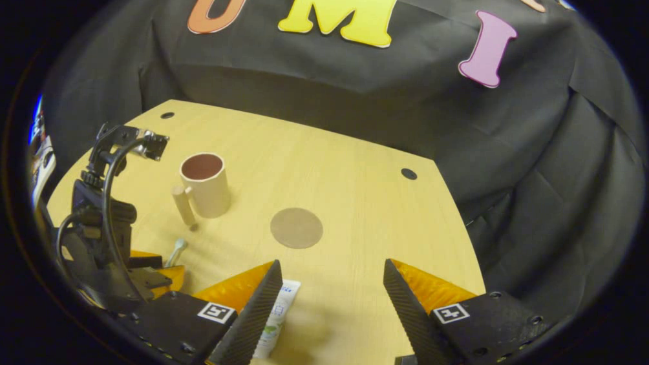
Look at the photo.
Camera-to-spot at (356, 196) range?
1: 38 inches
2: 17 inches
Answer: 2: 17 inches
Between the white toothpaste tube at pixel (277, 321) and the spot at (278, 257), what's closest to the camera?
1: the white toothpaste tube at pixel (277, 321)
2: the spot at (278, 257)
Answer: 1: the white toothpaste tube at pixel (277, 321)
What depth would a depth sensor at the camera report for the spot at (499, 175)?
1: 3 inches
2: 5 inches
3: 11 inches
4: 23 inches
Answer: 4: 23 inches
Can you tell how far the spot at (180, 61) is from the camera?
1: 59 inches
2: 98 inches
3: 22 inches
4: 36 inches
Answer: 3: 22 inches
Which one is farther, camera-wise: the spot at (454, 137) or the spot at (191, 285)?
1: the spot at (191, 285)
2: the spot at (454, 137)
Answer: 2: the spot at (454, 137)
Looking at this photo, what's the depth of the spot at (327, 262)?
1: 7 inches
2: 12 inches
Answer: 2: 12 inches
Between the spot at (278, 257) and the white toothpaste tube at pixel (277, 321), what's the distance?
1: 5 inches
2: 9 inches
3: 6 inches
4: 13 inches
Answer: 1: 5 inches
